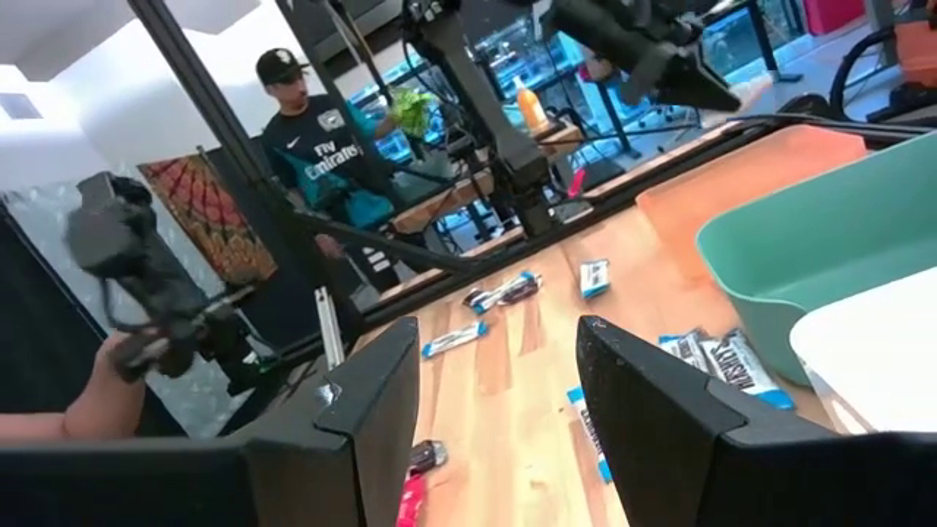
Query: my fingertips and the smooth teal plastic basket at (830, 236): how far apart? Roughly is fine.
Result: 37 cm
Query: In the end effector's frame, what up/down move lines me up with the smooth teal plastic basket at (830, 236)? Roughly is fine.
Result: down: 5 cm
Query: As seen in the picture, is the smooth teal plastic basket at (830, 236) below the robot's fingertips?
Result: no
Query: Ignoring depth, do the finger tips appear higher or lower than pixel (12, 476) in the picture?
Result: higher
